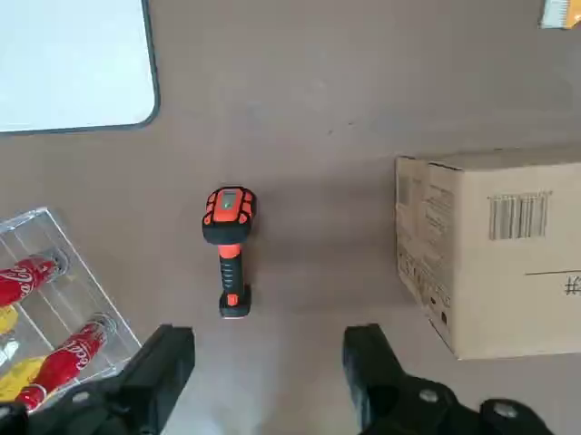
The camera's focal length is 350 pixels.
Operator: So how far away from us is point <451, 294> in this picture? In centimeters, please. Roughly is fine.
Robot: 36 cm.
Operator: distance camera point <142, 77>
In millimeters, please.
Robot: 522 mm.
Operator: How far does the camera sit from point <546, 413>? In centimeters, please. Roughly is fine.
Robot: 66 cm.
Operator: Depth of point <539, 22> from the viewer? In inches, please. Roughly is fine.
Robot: 20 in.
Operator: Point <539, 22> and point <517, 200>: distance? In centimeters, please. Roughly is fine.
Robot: 35 cm.
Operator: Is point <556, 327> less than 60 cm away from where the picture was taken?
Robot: Yes.
